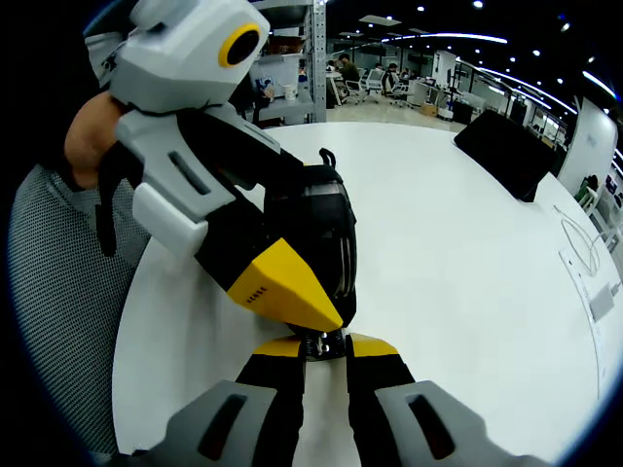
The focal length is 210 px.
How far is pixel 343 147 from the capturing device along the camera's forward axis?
32.6 cm

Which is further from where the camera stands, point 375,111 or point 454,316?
point 375,111

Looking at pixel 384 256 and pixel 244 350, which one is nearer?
pixel 244 350

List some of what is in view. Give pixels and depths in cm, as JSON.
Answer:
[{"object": "small metal blade hook", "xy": [317, 342], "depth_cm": 10.8}]

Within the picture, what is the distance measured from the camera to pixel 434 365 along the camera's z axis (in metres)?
0.106

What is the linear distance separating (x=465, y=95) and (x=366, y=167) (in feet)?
18.507

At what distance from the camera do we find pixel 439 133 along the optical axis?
420 millimetres

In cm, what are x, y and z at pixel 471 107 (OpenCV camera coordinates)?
(350.4, -304.5, 303.8)

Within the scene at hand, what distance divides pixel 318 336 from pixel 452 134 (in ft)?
1.964

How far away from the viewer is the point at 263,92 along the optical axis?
31.89 inches

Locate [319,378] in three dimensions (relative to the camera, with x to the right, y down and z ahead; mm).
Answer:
(0, 86, 107)

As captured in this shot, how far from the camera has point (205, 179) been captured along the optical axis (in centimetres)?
7.2

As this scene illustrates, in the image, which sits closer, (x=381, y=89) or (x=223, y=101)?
(x=223, y=101)

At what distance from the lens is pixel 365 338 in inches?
3.83

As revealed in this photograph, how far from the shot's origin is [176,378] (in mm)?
97

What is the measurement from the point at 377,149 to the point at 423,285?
10.19 inches

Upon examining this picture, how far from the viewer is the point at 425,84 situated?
11.136 ft

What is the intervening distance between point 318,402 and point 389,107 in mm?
4858
